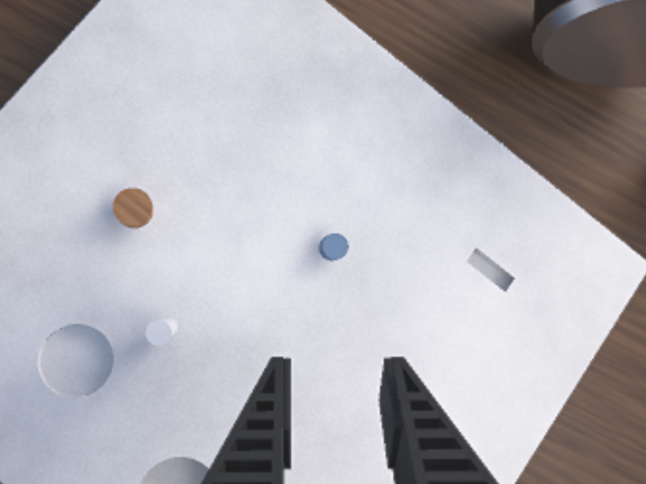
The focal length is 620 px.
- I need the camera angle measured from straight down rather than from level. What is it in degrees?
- 13 degrees
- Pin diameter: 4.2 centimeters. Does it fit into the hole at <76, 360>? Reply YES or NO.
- NO
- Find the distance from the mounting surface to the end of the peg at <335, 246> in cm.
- 0.7 centimeters
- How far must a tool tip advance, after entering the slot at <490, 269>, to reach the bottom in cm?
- 0.6 centimeters
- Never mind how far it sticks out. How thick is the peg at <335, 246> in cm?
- 0.9 centimeters
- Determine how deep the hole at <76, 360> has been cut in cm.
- 0.4 centimeters
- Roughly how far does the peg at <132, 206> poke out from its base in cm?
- 0.7 centimeters
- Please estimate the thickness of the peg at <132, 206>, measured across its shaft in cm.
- 1.2 centimeters
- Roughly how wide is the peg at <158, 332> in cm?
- 0.6 centimeters
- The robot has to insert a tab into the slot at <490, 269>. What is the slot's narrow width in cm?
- 0.6 centimeters
